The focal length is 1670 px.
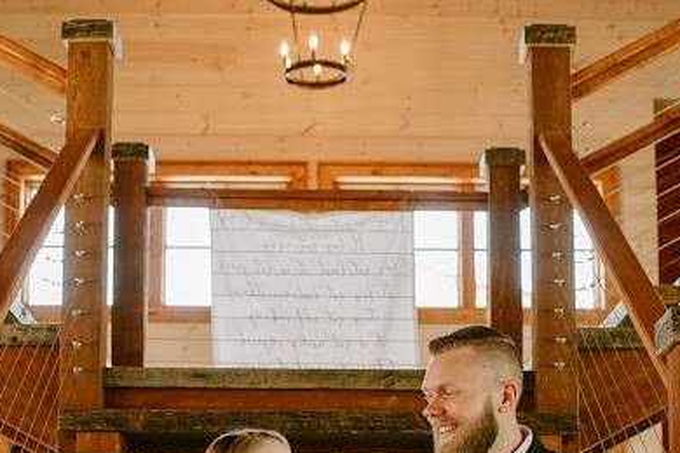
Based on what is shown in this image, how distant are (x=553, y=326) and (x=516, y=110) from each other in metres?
5.34

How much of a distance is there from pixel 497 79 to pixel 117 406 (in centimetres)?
558

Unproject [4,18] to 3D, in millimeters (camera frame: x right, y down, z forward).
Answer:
(-2126, -1319, 10574)

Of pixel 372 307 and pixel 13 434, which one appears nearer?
pixel 13 434

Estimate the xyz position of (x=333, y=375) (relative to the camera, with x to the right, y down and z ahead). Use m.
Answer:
(-0.02, 0.49, 5.53)

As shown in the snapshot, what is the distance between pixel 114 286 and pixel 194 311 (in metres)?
4.48

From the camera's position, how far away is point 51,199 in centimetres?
498

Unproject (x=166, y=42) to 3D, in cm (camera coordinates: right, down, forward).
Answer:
(-110, -117, 1063)

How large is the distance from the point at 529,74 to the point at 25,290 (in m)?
5.76

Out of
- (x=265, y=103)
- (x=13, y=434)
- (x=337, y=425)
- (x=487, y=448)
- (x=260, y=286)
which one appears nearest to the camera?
(x=487, y=448)

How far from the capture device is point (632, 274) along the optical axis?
4392mm

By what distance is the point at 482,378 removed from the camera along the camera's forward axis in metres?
3.48

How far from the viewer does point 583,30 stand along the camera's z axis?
34.9ft

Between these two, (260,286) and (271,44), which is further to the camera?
(271,44)

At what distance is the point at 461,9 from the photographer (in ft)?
35.1

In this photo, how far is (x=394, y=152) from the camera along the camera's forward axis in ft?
34.6

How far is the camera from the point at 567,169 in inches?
203

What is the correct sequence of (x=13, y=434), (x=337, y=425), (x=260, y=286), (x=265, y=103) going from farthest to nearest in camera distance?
(x=265, y=103) → (x=260, y=286) → (x=13, y=434) → (x=337, y=425)

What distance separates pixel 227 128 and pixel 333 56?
81 centimetres

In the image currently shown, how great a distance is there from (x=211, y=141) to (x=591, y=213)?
5.95 metres

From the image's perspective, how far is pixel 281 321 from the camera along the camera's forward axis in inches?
335

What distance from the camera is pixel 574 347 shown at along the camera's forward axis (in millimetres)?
5362
